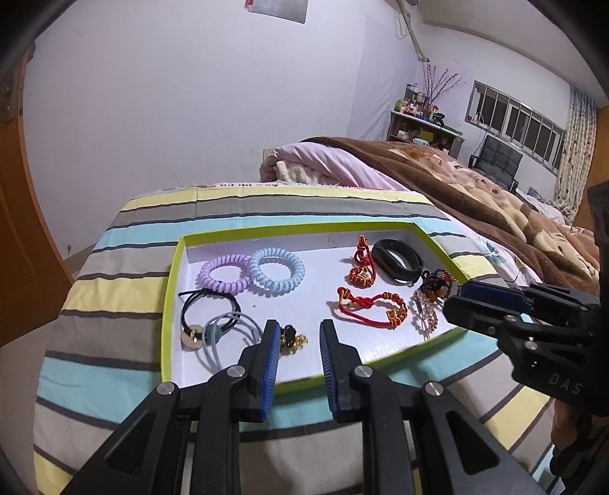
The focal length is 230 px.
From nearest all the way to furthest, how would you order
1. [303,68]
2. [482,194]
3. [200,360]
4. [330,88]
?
1. [200,360]
2. [482,194]
3. [303,68]
4. [330,88]

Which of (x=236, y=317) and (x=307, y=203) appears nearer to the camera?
(x=236, y=317)

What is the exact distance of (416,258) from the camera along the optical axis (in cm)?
24.7

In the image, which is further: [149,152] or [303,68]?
[303,68]

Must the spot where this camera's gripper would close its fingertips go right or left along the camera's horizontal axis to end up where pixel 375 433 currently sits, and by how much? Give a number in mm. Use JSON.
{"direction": "right", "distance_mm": 20}

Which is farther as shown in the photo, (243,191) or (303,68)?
(303,68)

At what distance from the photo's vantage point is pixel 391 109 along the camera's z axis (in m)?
1.869

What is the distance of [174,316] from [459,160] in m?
2.788

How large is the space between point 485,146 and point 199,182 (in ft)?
8.469

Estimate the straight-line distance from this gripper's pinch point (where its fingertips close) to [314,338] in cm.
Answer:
5.3

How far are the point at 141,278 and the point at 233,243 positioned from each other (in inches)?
4.14

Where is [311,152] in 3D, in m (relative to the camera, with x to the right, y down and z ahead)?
(0.026, -0.321, 0.605)

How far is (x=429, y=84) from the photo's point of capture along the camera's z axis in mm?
1692

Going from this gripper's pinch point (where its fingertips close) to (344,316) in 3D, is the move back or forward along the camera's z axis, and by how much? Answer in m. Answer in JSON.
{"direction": "forward", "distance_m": 0.066}

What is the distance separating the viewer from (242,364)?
0.084m

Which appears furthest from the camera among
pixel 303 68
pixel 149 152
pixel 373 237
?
pixel 303 68

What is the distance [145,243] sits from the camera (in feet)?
0.781

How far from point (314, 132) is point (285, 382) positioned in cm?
168.2

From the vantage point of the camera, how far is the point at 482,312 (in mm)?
105

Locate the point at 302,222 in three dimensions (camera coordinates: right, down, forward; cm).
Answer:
(0.0, -5.8, 30.4)

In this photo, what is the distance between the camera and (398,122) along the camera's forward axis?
1.976 meters

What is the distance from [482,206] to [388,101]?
1879 mm

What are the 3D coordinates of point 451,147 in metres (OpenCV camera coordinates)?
(1.487, -1.176, 1.759)

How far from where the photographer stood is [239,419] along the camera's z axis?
64 millimetres

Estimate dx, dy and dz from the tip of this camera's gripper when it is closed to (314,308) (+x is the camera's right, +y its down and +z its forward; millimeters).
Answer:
(11, 2, 69)

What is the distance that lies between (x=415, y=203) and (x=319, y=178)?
290 mm

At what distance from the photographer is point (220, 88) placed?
0.863 metres
